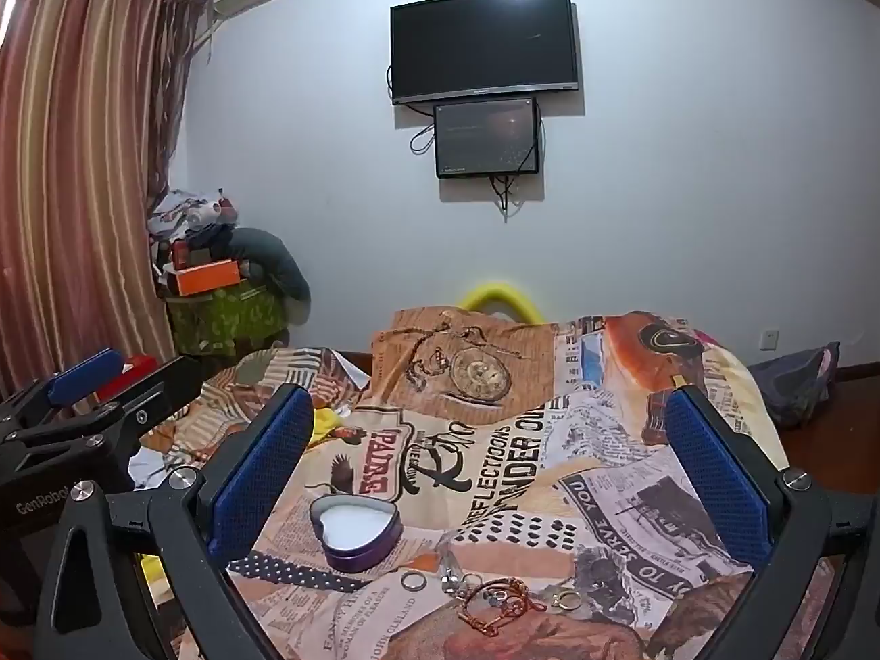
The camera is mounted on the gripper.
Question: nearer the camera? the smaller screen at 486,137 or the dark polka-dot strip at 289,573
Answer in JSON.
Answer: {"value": "dark polka-dot strip"}

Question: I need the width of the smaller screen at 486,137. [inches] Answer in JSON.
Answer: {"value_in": 16.2}

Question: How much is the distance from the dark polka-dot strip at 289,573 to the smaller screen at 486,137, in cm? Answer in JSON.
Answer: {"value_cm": 147.2}

